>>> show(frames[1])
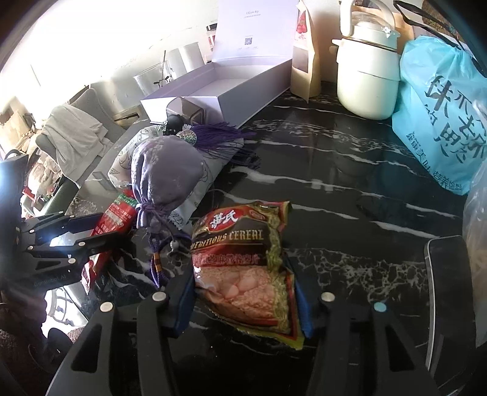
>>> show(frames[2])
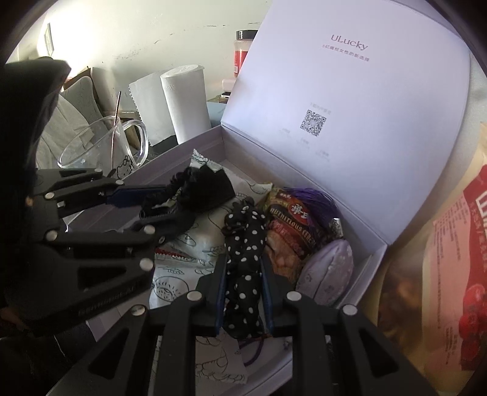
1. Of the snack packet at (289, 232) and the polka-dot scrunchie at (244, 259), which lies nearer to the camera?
the polka-dot scrunchie
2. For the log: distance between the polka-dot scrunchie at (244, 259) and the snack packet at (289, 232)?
4.9cm
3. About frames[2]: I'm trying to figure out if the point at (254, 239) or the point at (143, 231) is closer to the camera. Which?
the point at (143, 231)
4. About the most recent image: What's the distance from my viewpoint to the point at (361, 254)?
13.7cm
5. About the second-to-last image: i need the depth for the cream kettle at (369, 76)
14.7cm
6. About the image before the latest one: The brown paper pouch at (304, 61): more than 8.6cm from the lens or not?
yes
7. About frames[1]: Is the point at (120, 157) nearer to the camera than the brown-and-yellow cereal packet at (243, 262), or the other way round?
the brown-and-yellow cereal packet at (243, 262)
